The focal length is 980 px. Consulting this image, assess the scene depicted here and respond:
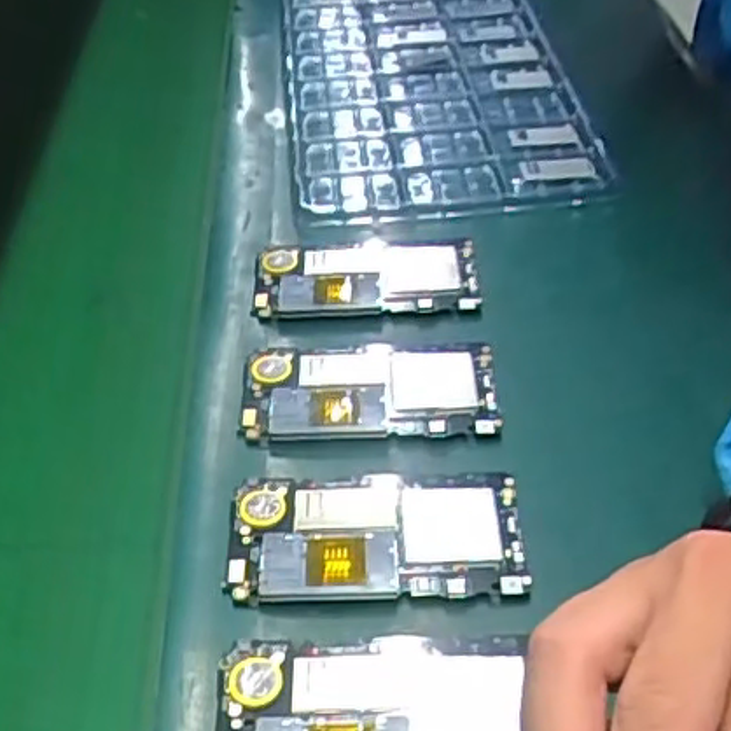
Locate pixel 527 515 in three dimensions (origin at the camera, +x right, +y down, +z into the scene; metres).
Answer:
(0.070, 0.065, 0.426)

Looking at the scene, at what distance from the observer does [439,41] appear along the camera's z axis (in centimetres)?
80.4

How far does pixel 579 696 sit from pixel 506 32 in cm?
66.6

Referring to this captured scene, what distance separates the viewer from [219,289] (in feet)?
1.855

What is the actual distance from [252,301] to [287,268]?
3.1 centimetres

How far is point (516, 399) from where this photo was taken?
48.4 cm

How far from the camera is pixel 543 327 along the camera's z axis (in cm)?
53.6

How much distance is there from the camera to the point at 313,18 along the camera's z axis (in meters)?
0.843

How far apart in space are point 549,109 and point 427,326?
0.258 metres

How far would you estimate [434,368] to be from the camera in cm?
50.6

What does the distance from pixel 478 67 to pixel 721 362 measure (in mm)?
351

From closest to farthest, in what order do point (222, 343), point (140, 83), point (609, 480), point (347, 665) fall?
1. point (347, 665)
2. point (609, 480)
3. point (222, 343)
4. point (140, 83)

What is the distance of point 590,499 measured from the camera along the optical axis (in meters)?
0.441

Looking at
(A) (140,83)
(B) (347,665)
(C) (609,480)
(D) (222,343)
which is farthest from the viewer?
(A) (140,83)

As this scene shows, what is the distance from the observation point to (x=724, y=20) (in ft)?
2.584

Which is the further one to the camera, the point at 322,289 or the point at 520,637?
the point at 322,289

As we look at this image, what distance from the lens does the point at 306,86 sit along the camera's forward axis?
75.1 centimetres

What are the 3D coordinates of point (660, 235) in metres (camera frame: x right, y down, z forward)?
(0.180, -0.079, 0.609)

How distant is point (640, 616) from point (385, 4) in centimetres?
70.9

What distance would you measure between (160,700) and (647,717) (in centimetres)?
20.6

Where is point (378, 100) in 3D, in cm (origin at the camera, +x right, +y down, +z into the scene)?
(0.9, -19.5, 73.2)

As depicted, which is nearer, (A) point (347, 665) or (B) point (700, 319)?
(A) point (347, 665)
